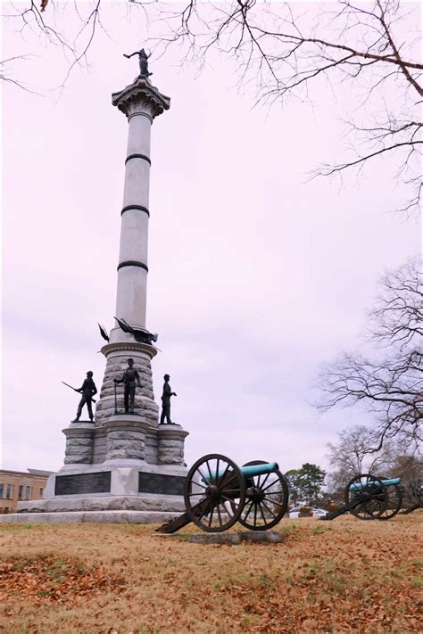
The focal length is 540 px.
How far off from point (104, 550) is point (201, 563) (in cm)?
172

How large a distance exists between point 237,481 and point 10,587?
3.96 metres

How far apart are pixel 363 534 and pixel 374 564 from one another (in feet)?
10.7

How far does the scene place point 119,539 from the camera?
9.86 metres

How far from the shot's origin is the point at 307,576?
7.21m

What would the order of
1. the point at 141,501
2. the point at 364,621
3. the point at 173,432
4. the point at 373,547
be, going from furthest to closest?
the point at 173,432 → the point at 141,501 → the point at 373,547 → the point at 364,621

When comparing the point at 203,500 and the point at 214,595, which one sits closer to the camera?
the point at 214,595

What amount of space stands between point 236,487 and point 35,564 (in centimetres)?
352

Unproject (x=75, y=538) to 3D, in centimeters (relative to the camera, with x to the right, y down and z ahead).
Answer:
(-248, 404, 990)

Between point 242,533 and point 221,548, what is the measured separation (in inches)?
41.4

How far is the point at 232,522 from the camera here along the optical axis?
900 centimetres

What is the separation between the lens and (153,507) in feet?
48.1

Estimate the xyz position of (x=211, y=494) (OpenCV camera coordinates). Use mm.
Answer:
(8, 3167, 9672)

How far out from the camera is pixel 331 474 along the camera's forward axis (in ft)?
198

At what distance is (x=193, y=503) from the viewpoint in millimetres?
16016

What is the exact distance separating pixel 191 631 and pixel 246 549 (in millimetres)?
3103

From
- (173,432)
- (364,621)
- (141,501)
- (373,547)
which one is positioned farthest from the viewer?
(173,432)

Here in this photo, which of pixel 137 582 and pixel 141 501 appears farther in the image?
pixel 141 501

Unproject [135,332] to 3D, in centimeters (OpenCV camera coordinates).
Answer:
(-265, 53, 1884)

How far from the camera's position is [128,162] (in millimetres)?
21438

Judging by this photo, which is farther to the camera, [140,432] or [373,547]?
[140,432]

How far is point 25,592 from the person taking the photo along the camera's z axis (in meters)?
6.74

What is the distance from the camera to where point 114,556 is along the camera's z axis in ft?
26.2
